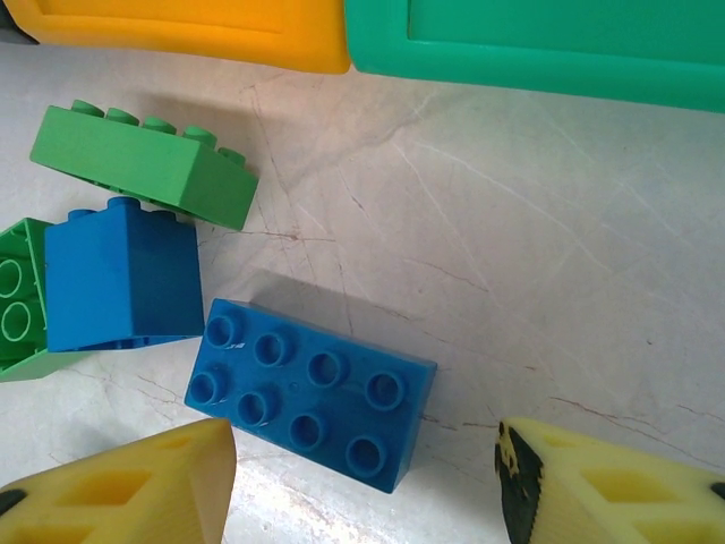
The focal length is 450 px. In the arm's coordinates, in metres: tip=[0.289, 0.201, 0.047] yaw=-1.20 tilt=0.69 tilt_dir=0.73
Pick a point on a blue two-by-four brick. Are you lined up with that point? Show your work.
Blue two-by-four brick: pixel (312, 390)
Spot straight below the gripper: (381, 429)
Error right in the image ≈ -0.018 m
Error up in the image ≈ 0.009 m
Image right, in the arm's axes = (cos(yaw), sin(yaw)) = (cos(-1.20), sin(-1.20)) = (0.362, -0.932)
Image up, in the arm's axes = (-sin(yaw), cos(yaw)) = (0.932, 0.362)
Move = error right × image right + error up × image up = -0.018 × (0.362, -0.932) + 0.009 × (0.932, 0.362) = (0.002, 0.020) m
Goal = tip + move = (0.289, 0.201) + (0.002, 0.020) = (0.291, 0.221) m
Distance to move = √(0.002² + 0.020²) = 0.02010 m
Lined up (within 0.02 m)? 0.02010 ≥ 0.02, so no
